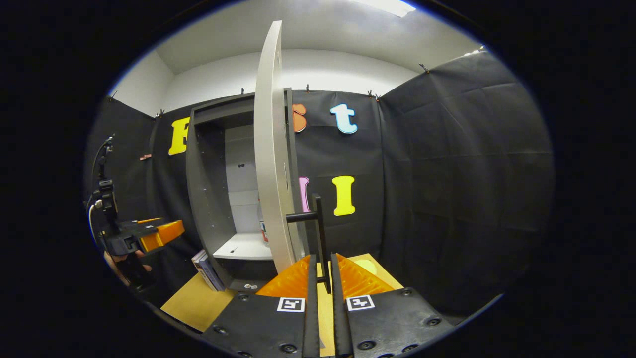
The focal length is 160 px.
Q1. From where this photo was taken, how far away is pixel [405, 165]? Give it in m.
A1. 0.968

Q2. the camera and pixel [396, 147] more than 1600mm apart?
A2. nope

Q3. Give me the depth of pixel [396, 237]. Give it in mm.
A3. 1097

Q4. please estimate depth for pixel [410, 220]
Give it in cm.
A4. 95.0

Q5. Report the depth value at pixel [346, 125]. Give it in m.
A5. 1.134

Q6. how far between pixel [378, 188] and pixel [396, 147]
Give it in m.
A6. 0.404

